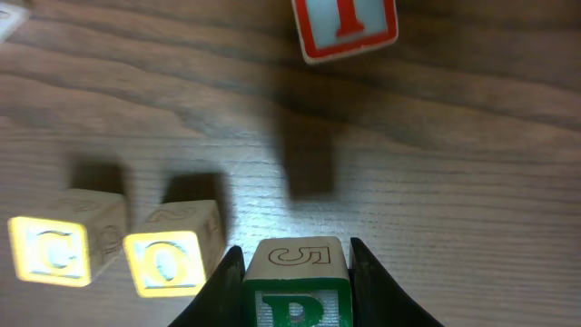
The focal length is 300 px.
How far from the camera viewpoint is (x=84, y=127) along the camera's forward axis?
13.5 centimetres

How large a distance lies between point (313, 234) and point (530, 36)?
0.123 m

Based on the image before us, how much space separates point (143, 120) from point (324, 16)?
9.1 centimetres

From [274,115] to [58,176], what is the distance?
0.364ft

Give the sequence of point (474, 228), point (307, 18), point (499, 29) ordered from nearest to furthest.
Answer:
point (307, 18) → point (499, 29) → point (474, 228)

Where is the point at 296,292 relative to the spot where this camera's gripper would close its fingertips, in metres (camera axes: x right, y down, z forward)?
(0.002, -0.002, -0.020)

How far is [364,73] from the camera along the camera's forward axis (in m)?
0.123

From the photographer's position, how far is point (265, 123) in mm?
131

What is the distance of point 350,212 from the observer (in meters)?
0.140

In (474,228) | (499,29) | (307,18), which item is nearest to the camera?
(307,18)

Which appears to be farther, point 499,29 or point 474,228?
point 474,228

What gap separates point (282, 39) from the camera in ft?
0.396

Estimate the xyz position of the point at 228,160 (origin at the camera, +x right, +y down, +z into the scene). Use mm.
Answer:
(-27, -1, 136)

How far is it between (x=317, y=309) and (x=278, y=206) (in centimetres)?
7.0

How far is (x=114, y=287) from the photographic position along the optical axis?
0.159 meters

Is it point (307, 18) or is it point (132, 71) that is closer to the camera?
point (307, 18)

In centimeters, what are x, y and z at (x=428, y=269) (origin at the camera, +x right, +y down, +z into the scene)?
(7.0, 5.4, 14.6)

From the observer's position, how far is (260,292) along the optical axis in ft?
0.247

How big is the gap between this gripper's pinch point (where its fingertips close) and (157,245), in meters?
0.056

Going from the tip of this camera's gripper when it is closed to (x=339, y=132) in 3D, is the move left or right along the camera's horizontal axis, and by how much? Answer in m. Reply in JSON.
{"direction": "right", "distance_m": 0.023}

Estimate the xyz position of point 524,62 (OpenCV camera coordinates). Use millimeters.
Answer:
(96, -41, 118)

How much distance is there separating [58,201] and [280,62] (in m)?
0.116

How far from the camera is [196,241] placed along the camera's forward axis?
4.54 inches

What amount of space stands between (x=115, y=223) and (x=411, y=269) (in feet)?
0.476

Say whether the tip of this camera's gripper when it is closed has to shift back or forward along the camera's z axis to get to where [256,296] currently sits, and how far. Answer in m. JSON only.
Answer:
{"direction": "back", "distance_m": 0.020}

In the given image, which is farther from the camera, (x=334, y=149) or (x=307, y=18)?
(x=334, y=149)

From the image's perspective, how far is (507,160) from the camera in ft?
0.424
